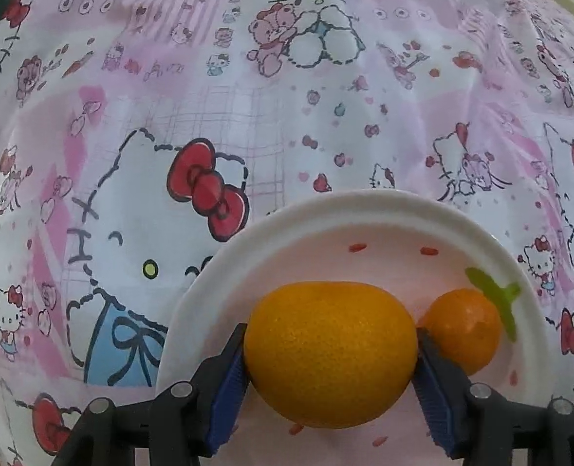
1. which is deeper the smaller orange at x=464, y=327 or the white plate at x=376, y=208
A: the smaller orange B: the white plate
B
2. Taking 8.1 cm as the threshold, is the spot at x=229, y=86 beyond it from the camera?
A: No B: Yes
B
3. how far between the white plate at x=376, y=208 and the smaller orange at x=464, y=327
A: 3.0 cm B: 6.8 cm C: 4.5 cm D: 2.0 cm
B
4. How far from the camera would you say the spot at x=269, y=419 is?
A: 12.1 cm B: 20.6 cm
A
5. How much extra depth does the spot at x=523, y=106 have over the spot at x=194, y=349?
A: 7.0 cm B: 3.5 cm C: 1.8 cm
A
6. The spot at x=163, y=382 is how far from the camera?
A: 22.8 cm B: 10.6 cm C: 15.5 cm D: 7.2 cm
B
